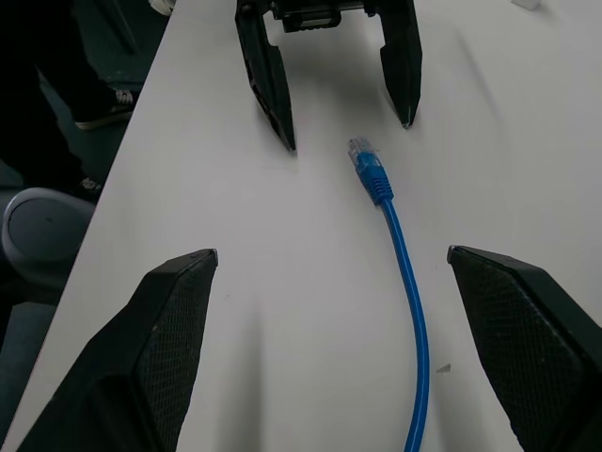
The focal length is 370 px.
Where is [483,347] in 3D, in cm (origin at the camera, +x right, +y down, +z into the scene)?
(4.3, 2.8, 8.7)

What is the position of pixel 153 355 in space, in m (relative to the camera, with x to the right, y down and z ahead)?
(-0.025, 0.022, 0.063)

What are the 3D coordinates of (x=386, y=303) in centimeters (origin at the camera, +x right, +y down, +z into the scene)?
(3.8, 3.3, 16.0)

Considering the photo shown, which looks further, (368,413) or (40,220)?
(40,220)

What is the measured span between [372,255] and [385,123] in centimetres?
8.9

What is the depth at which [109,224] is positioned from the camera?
185 mm

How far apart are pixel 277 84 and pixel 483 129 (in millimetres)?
126

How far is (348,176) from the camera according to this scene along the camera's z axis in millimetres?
199

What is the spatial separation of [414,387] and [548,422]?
0.272 ft

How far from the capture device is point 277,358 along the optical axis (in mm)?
150

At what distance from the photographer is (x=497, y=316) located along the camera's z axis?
0.080m

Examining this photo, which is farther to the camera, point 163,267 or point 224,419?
point 224,419

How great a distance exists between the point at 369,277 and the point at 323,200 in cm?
4.7

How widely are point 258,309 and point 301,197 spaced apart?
0.063 m

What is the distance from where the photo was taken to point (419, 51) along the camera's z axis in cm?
20.4

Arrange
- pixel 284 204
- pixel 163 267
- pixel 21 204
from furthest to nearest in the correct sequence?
pixel 21 204
pixel 284 204
pixel 163 267

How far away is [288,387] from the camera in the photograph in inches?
5.71

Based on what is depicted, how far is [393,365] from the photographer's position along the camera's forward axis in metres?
0.146

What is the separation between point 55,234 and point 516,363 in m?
0.347

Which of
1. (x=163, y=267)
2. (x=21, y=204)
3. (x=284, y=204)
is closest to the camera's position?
(x=163, y=267)

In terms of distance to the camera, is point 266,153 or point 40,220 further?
point 40,220

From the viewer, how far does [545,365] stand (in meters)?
0.065

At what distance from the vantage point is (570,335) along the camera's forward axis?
0.198 ft
